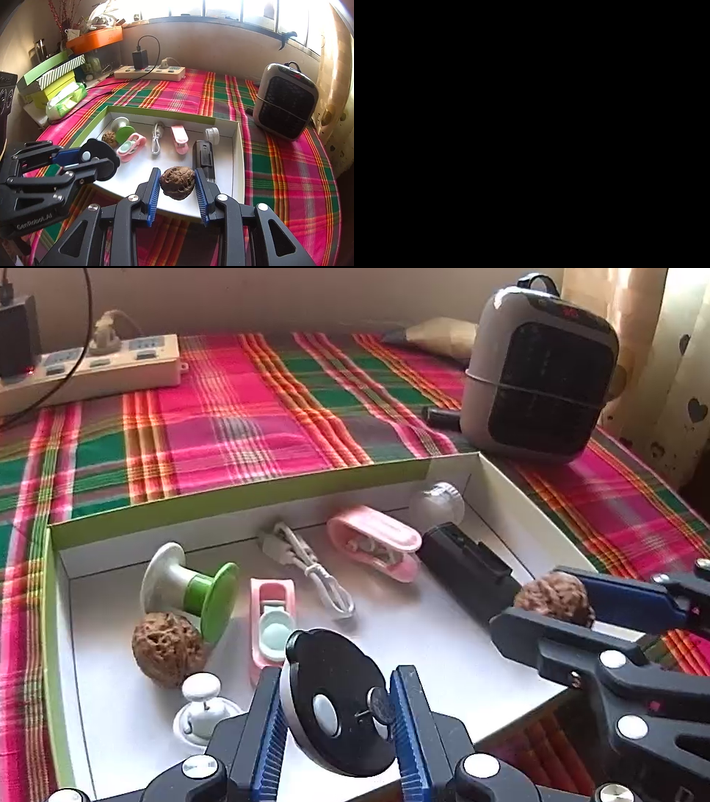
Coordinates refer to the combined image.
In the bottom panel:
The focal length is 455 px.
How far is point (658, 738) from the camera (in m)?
0.077
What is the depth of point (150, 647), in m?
0.152
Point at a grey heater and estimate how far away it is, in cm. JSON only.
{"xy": [543, 380], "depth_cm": 28.4}
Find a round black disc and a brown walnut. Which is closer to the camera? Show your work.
Round black disc: at (338, 705), depth ~ 10.7 cm
Brown walnut: at (554, 600), depth ~ 14.3 cm
Depths: 10.7 < 14.3
Closer: round black disc
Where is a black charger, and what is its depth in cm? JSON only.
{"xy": [11, 336], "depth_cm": 27.3}
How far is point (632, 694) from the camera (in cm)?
9.7
